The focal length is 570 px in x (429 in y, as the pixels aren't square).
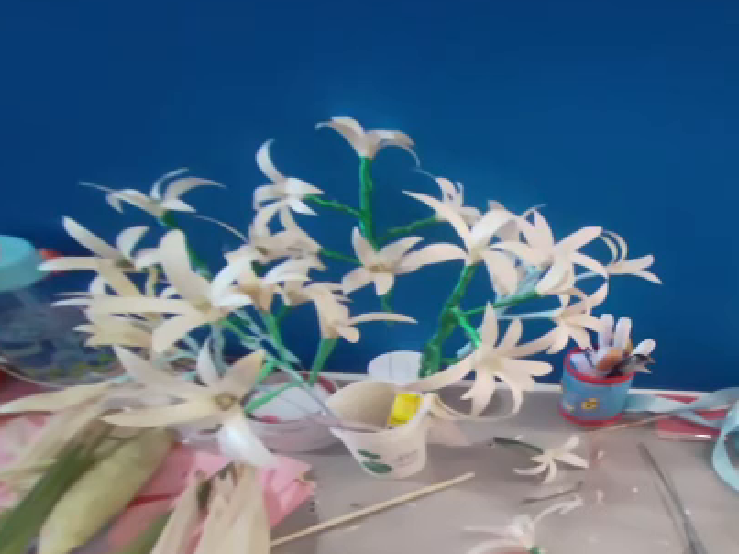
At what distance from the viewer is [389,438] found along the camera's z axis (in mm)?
438

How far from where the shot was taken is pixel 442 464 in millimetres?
474

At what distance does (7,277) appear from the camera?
0.53 metres

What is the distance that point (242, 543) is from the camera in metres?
0.39

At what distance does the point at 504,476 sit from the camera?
446mm

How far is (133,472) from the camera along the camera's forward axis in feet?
1.64

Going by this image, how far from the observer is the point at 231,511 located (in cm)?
42.7

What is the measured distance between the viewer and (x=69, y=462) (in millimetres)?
499
